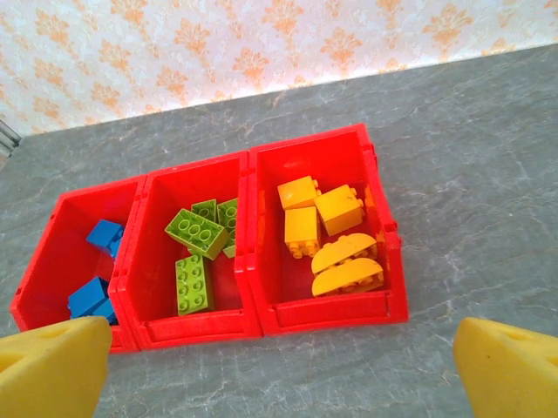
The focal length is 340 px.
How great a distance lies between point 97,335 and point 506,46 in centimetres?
58.3

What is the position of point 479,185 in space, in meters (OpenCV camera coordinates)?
(0.203, -0.021, 0.348)

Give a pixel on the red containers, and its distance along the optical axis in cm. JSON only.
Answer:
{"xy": [262, 300], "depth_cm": 27.9}

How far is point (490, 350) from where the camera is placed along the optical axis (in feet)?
0.26

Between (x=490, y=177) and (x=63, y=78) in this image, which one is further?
(x=63, y=78)

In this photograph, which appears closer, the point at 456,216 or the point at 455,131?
the point at 456,216

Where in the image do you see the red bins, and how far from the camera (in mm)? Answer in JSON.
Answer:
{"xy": [323, 312], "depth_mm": 277}

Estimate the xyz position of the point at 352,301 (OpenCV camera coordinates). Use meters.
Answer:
(0.056, 0.076, 0.272)

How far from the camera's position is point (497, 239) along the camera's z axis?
31.2 centimetres

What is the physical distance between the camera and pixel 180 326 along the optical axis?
11.84 inches

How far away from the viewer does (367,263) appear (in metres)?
0.30

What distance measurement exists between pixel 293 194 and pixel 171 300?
0.549 feet

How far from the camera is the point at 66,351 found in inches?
2.98

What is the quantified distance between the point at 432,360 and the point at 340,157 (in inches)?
8.03

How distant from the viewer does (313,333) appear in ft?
1.01

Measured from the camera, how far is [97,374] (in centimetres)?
8.8

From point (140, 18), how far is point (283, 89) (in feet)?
0.77

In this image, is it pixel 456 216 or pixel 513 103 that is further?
pixel 513 103

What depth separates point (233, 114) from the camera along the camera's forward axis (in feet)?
1.76
